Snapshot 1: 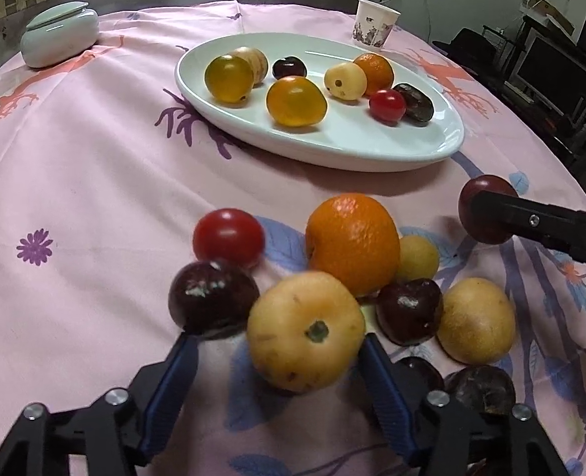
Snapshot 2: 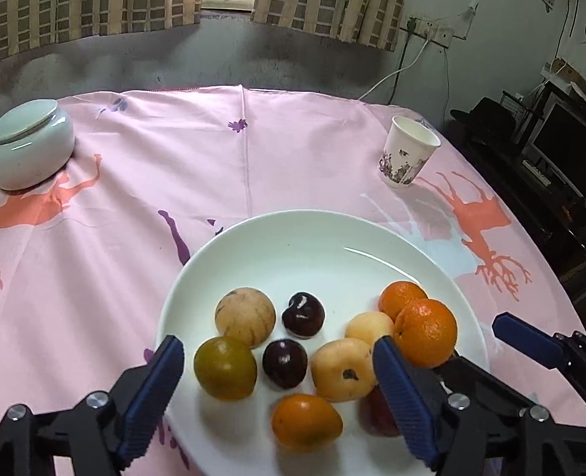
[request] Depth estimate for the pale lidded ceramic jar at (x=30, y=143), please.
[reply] Roughly 9.8 in from the viewpoint.
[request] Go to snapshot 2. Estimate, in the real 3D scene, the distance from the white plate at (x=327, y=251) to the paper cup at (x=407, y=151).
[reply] 7.4 in
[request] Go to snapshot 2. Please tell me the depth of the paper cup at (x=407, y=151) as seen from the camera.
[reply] The depth is 14.3 in.
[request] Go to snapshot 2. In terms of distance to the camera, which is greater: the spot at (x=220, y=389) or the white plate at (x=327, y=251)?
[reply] The white plate at (x=327, y=251) lies farther out.
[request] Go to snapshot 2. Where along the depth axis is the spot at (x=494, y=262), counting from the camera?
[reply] The camera is 13.0 in from the spot at (x=494, y=262).
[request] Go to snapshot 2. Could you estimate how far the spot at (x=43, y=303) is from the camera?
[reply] The spot at (x=43, y=303) sits about 7.5 in away.
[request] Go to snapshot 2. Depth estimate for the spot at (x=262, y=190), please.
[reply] Roughly 13.6 in.
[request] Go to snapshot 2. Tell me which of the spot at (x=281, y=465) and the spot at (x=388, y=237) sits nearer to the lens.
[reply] That's the spot at (x=281, y=465).
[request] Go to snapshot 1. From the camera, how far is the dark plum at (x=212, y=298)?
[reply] 4.2 in from the camera.
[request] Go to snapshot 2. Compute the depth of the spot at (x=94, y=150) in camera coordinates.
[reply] Looks like 13.2 in.
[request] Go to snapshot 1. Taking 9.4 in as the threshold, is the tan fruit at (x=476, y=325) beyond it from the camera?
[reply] No
